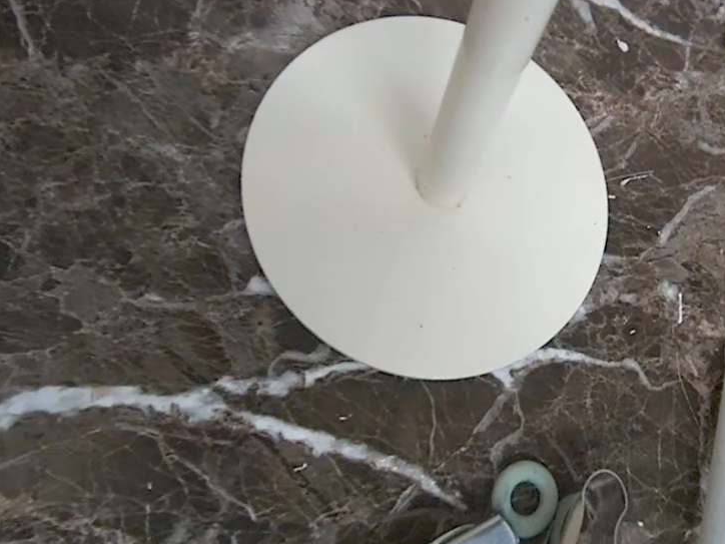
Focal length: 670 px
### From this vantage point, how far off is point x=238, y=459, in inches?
9.4

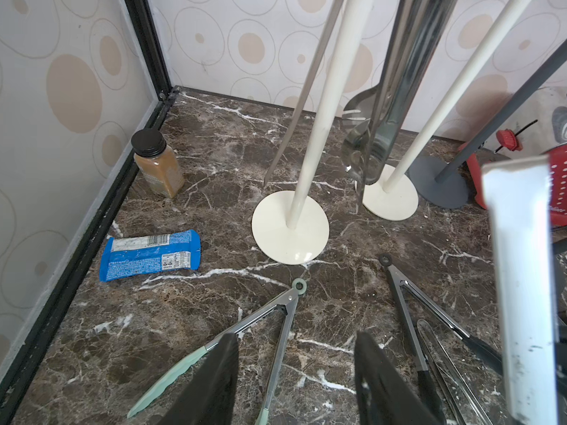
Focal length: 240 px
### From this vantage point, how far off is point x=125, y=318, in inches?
13.0

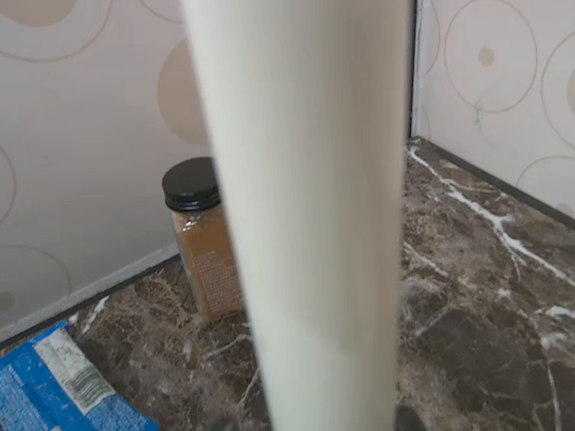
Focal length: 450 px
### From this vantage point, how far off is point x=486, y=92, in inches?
17.0

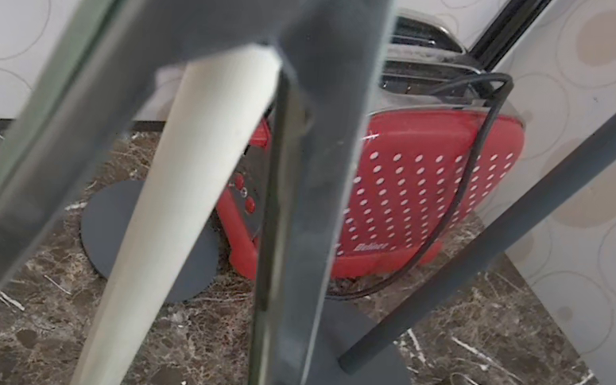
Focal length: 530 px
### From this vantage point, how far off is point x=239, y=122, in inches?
4.8

